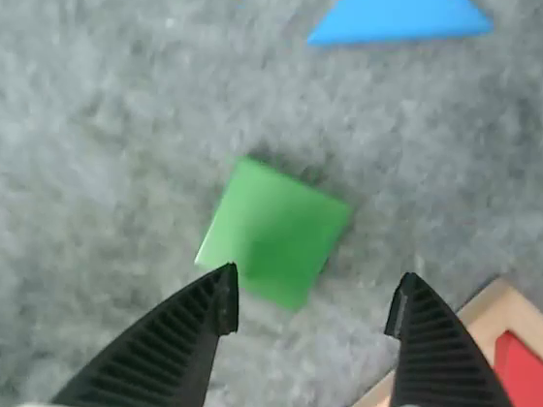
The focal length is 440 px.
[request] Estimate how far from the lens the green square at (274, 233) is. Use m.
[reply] 0.130 m
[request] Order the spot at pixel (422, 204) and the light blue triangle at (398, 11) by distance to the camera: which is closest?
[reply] The light blue triangle at (398, 11)
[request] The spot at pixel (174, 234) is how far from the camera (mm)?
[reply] 140 mm
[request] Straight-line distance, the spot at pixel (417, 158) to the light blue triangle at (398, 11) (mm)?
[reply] 42 mm
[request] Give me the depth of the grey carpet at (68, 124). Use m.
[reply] 0.133 m
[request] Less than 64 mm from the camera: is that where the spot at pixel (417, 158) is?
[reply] Nope
